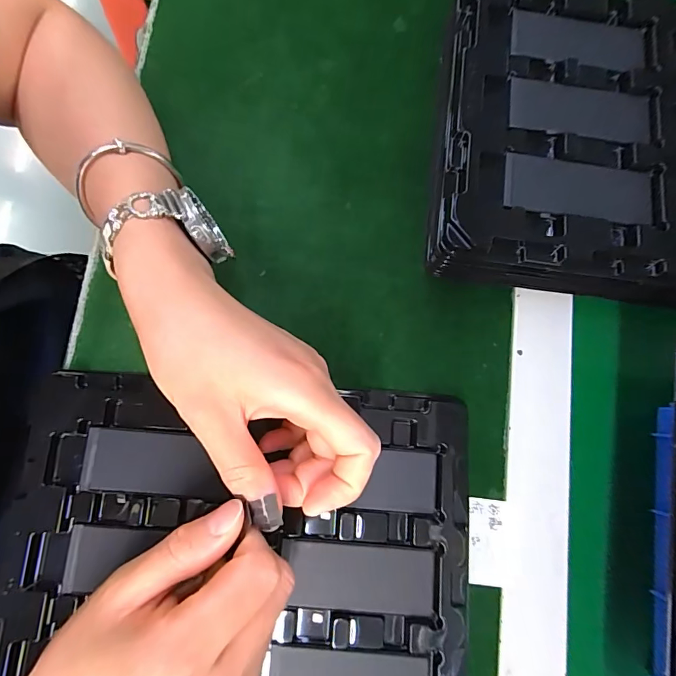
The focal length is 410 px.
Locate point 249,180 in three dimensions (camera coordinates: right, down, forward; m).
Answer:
(-0.064, -0.114, 0.299)

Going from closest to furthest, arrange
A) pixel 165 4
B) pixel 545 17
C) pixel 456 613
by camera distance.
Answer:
pixel 456 613, pixel 545 17, pixel 165 4

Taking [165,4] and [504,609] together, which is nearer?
[504,609]

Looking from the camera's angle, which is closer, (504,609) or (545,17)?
(504,609)

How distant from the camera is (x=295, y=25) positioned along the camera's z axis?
33.2 cm

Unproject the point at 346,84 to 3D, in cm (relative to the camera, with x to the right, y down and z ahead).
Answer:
(0.6, -19.8, 32.1)

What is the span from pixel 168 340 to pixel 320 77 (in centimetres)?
25.5

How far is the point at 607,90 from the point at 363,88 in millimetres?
170

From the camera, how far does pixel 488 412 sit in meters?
0.274

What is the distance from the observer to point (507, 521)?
0.261m

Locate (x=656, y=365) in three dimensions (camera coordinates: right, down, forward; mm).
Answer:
(243, 21, 315)

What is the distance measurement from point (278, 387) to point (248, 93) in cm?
25.9

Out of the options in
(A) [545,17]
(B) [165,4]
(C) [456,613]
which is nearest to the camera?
(C) [456,613]

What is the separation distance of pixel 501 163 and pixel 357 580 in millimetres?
271

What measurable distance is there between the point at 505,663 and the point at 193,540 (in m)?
0.208

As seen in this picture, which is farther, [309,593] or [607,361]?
[607,361]

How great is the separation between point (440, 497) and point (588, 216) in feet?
0.647

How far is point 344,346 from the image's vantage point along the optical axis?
0.926 feet

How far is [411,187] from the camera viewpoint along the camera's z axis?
30.4 centimetres

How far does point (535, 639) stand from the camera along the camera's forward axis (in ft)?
0.816

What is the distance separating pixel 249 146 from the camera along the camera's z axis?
0.306 m

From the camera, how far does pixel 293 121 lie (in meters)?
0.314

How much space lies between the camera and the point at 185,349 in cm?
17.8
